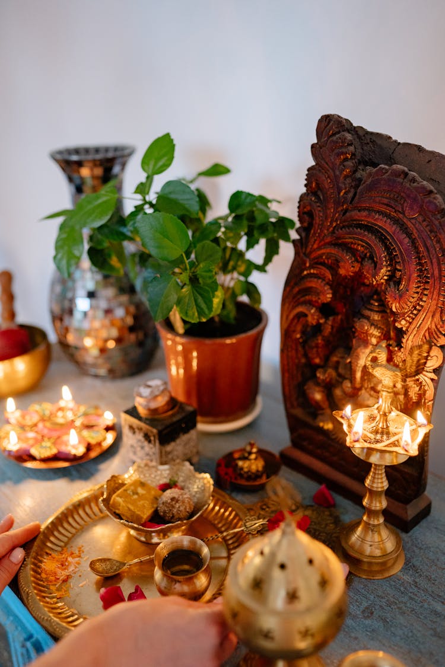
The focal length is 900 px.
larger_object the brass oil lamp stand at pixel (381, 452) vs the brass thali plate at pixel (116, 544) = the brass thali plate
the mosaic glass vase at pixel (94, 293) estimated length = 0.301 m
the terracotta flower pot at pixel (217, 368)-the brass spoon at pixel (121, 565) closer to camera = the brass spoon
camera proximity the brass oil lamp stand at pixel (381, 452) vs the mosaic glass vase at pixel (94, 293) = the brass oil lamp stand
